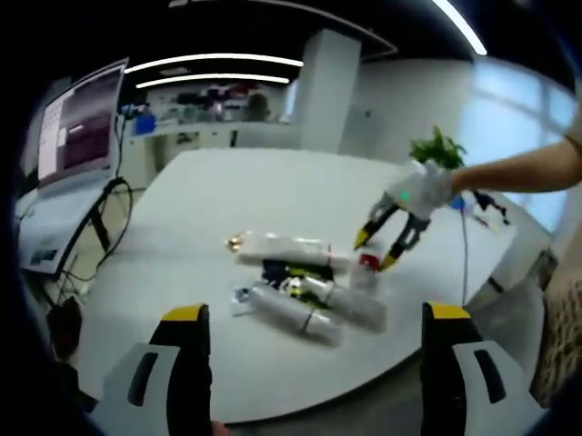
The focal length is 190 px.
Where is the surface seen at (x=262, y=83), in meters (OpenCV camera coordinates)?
(-1.247, -3.722, 3.996)

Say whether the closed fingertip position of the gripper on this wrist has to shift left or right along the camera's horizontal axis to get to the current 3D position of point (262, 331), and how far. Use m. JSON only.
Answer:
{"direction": "left", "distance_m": 0.056}

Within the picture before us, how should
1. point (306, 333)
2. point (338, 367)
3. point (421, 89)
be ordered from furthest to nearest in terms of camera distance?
1. point (421, 89)
2. point (306, 333)
3. point (338, 367)

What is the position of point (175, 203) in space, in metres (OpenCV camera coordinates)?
(-0.347, -0.052, 0.413)

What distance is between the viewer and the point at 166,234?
12.33 inches

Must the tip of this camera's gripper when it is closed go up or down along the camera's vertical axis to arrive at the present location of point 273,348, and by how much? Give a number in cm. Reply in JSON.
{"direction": "down", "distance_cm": 9.7}

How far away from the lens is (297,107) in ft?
8.55

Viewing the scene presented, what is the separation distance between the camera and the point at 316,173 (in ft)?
2.61

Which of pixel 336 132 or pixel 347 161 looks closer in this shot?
pixel 347 161

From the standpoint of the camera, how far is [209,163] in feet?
2.33

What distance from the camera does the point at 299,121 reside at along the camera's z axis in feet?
8.58

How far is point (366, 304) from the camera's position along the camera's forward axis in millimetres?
237

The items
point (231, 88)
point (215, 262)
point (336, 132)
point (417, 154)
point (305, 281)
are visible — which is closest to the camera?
point (305, 281)

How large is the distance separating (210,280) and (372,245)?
0.33m

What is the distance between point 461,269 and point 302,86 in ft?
9.96

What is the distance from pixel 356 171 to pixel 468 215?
67.5cm

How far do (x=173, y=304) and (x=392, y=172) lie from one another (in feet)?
4.29

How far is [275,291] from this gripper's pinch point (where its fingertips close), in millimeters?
122

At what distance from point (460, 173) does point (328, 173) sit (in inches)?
24.93

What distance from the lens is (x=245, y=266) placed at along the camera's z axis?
29.7cm

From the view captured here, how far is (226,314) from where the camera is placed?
21.6cm

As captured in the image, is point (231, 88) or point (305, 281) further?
point (231, 88)

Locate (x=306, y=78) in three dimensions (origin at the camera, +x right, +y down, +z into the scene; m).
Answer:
(-0.053, -2.167, 2.282)

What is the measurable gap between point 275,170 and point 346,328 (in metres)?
0.64

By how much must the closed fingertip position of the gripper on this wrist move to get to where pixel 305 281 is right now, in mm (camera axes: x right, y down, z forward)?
(-4, 31, 142)

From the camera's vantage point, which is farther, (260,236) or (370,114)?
(370,114)

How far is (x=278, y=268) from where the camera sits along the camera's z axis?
301 mm
